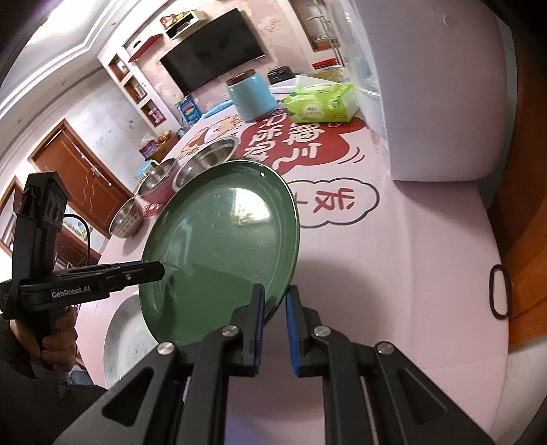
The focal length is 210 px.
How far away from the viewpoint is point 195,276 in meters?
0.165

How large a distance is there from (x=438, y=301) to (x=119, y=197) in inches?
158.72

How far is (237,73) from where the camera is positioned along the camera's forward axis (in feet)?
5.533

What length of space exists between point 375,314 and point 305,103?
1.219 feet

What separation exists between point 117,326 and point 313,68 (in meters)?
2.201

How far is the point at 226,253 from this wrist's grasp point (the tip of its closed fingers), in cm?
5.5

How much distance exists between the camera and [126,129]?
277.3 cm

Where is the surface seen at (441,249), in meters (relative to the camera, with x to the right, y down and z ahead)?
(0.160, 0.013, 0.154)

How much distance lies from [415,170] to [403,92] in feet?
0.288

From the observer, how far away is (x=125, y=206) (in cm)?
44.9

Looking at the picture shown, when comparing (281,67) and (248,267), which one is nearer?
(248,267)

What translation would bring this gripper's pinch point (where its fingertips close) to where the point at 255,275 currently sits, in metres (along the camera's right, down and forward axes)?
(-0.014, -0.010, 0.010)

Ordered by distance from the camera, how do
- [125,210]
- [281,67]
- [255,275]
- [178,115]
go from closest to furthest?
[255,275] < [125,210] < [281,67] < [178,115]

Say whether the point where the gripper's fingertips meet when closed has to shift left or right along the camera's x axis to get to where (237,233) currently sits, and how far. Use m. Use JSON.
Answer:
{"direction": "left", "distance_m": 0.031}

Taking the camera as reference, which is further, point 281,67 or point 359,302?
point 281,67

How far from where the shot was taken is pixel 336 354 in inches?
2.52

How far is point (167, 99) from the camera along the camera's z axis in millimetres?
2001

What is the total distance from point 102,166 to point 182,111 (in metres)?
1.799

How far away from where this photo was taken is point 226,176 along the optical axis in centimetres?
19.7

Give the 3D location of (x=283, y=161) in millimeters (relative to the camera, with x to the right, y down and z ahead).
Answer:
(15, -125, 337)

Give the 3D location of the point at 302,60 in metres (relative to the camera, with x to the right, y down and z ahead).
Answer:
(0.263, -1.653, 1.448)

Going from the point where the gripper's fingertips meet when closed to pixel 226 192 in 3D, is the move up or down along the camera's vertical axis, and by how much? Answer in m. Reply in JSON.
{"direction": "up", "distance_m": 0.077}

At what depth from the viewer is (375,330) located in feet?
0.481

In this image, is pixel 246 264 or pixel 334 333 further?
pixel 246 264

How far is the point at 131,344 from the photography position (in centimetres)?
24.3

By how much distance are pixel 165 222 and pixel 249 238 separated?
4.56 inches

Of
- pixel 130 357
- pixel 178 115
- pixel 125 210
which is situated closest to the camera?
pixel 130 357
